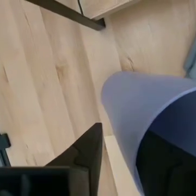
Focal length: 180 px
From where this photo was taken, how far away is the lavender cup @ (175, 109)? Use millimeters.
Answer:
150
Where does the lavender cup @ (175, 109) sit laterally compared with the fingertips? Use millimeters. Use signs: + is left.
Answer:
-51
